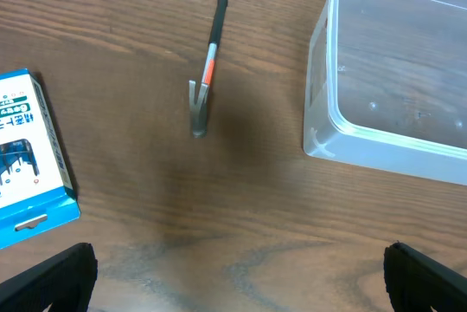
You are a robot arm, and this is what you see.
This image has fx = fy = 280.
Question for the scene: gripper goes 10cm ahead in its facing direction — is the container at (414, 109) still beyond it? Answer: Yes.
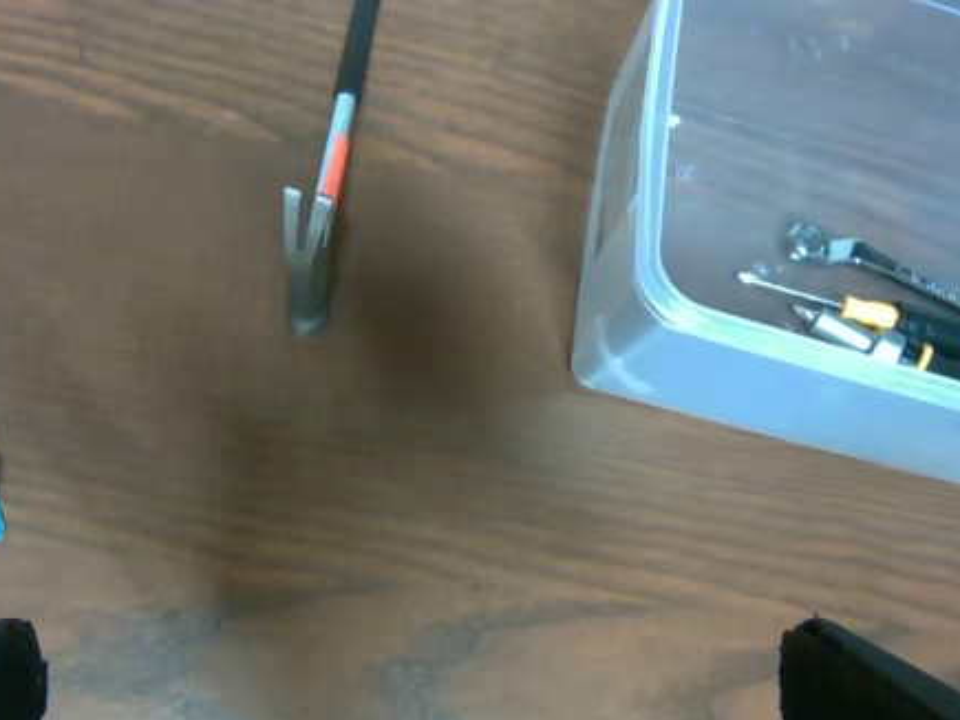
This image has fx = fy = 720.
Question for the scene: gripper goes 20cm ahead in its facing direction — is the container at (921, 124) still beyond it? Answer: Yes.
